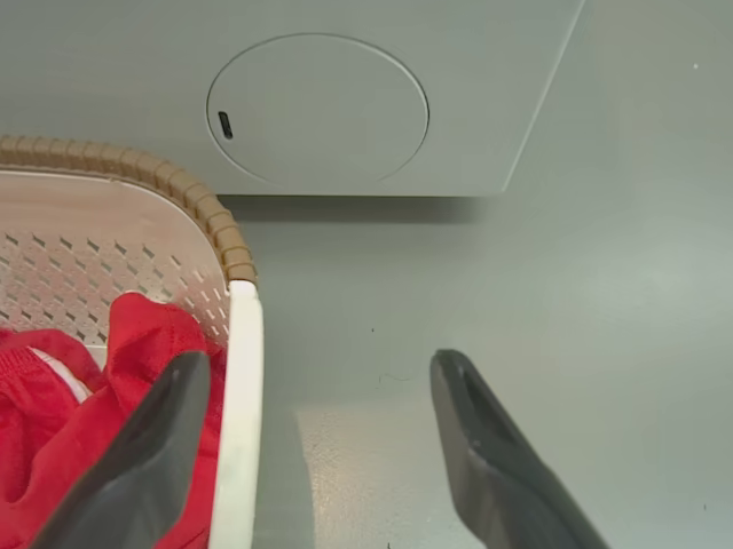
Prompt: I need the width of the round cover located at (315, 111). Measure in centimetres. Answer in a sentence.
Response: In reality, the round cover located at (315, 111) is 10.3 cm wide.

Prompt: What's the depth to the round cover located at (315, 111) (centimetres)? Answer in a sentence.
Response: The camera is separated from the round cover located at (315, 111) by 26.3 cm.

